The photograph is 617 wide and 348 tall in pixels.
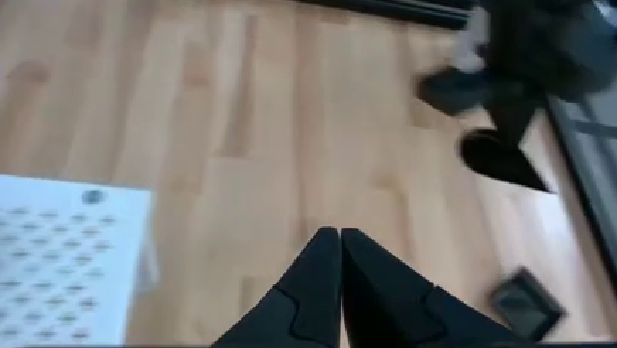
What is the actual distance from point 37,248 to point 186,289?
174mm

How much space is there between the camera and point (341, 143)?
53.3 centimetres

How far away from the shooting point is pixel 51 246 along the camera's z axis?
0.248 m

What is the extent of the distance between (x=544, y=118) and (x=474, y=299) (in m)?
0.312

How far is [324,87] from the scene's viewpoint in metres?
0.577

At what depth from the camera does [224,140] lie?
50.0 centimetres

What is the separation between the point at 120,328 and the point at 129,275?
2.9 centimetres

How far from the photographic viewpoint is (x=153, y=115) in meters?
0.498

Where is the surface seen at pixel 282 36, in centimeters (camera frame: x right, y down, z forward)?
(-3.5, -18.4, 61.2)

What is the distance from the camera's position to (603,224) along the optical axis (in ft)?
1.752

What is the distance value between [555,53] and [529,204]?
25.8 cm

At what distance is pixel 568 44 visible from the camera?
0.326m

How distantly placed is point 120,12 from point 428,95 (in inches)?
16.00

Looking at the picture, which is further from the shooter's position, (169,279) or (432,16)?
(432,16)

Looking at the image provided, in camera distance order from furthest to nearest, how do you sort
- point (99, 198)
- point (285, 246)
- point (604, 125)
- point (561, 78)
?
1. point (604, 125)
2. point (285, 246)
3. point (561, 78)
4. point (99, 198)

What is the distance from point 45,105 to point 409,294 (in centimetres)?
50.3

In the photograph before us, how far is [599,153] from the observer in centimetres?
194.3

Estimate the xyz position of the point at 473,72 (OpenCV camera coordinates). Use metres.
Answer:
(0.138, -0.085, 0.385)

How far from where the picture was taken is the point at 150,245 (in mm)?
419

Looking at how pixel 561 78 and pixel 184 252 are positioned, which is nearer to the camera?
pixel 561 78

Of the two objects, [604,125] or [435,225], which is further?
[604,125]

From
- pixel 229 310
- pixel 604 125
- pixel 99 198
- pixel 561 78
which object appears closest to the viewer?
pixel 99 198

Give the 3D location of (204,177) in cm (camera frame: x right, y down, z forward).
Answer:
(-10.6, 0.3, 47.0)
